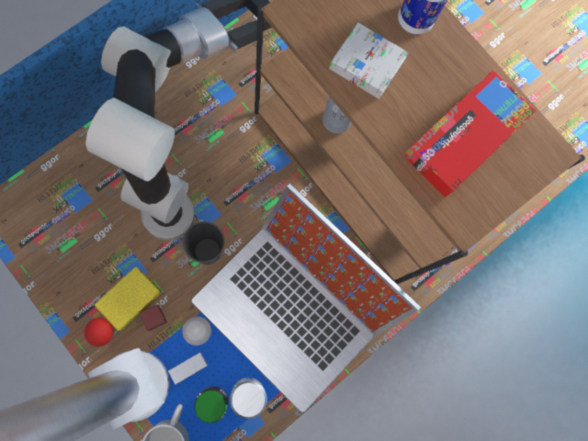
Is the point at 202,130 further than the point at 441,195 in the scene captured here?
Yes

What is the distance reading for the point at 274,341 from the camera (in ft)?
3.923

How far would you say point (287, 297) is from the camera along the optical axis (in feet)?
3.989

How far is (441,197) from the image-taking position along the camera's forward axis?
2.839 ft

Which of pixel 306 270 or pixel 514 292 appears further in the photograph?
pixel 514 292

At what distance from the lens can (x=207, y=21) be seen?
1054mm

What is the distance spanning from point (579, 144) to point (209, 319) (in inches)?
35.31

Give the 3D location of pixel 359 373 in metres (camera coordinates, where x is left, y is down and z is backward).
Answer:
(-0.201, 0.468, -1.830)

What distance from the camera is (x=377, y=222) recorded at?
4.135ft

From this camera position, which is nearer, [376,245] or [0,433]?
[0,433]

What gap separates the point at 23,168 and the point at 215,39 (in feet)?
1.703

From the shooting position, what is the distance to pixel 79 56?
1.052 metres

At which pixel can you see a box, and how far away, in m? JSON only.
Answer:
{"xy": [367, 60], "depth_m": 0.873}

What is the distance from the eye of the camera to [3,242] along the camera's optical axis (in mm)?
1205

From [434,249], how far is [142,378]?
0.564 m

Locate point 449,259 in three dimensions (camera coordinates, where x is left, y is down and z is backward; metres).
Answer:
(-0.232, 0.058, -0.899)

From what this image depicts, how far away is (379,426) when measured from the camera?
70.95 inches

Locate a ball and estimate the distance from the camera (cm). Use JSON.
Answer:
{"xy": [197, 331], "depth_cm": 114.4}

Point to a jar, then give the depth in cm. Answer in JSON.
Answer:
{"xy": [211, 404], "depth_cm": 107.4}

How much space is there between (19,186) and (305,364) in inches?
27.59
